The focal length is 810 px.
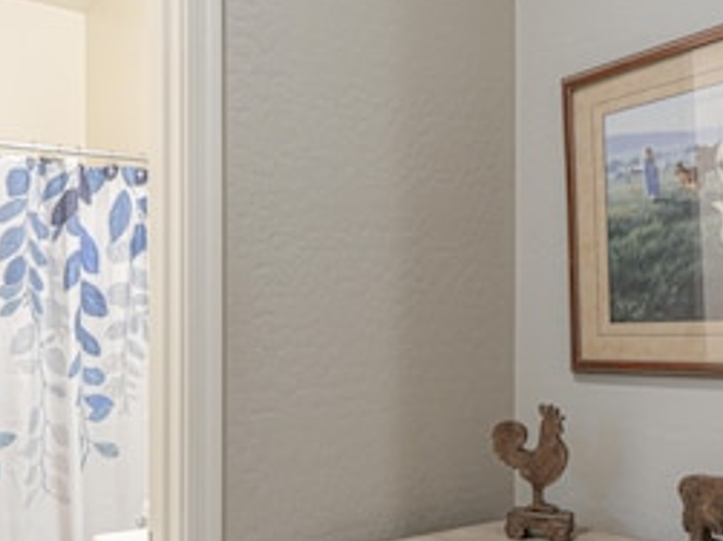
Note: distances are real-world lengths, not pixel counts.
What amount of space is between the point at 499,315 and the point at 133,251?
1.77 metres

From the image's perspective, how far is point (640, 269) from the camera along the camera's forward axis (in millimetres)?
1468

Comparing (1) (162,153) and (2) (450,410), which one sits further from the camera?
(2) (450,410)

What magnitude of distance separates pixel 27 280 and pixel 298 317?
71.3 inches

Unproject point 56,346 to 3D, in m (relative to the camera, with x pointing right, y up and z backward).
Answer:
(-1.12, -0.28, -2.86)

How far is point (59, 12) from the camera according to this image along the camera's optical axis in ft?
12.0

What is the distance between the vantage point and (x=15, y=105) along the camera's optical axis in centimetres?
350

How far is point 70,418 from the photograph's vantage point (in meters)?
2.84

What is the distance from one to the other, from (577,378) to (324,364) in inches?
20.2

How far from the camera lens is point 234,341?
130 cm

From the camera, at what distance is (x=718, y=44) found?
1384mm

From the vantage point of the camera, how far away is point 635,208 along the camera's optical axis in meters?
1.48

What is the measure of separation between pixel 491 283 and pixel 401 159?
12.7 inches

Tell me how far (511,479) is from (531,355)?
0.84 feet

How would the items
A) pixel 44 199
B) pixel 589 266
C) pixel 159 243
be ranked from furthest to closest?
pixel 44 199, pixel 589 266, pixel 159 243

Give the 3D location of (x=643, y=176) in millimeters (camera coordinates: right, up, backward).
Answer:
(484, 155, -1474)

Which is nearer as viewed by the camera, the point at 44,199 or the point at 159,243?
the point at 159,243

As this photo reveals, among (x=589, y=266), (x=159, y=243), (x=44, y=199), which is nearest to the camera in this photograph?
(x=159, y=243)

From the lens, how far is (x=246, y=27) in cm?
135

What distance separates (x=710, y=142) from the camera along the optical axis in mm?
1384

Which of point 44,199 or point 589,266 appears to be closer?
point 589,266

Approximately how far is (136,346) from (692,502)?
7.23 feet

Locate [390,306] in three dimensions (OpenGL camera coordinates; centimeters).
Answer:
(5, -7, -149)
